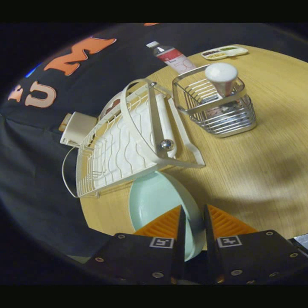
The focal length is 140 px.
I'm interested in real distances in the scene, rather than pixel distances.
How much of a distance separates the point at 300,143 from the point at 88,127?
0.756 metres

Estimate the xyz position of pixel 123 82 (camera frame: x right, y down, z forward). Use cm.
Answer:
(-17.2, -38.9, 58.6)

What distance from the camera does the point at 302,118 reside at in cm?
9.8

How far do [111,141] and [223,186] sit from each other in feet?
1.184

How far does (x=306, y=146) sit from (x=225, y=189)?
0.131 m

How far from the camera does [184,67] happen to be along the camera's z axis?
272mm

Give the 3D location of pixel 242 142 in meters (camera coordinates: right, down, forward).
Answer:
(0.118, -0.020, 0.162)

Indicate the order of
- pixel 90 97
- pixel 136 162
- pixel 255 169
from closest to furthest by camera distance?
1. pixel 255 169
2. pixel 136 162
3. pixel 90 97

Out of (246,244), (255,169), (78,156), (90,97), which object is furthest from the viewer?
(90,97)

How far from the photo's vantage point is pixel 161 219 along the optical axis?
110mm

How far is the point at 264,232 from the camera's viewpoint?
0.178 ft

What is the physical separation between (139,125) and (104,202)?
29.0cm

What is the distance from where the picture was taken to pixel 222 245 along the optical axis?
0.187ft

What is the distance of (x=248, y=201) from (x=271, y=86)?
20.8 centimetres

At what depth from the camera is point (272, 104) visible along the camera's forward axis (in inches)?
5.40

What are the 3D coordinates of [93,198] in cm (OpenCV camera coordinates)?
(-24.1, 18.3, 48.0)

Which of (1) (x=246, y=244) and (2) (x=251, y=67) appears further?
(2) (x=251, y=67)

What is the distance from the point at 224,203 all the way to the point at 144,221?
15.1 centimetres

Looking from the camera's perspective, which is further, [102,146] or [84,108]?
[84,108]

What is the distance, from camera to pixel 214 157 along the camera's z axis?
18.9cm

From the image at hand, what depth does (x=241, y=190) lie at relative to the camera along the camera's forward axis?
147 millimetres

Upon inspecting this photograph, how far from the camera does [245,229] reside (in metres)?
0.072
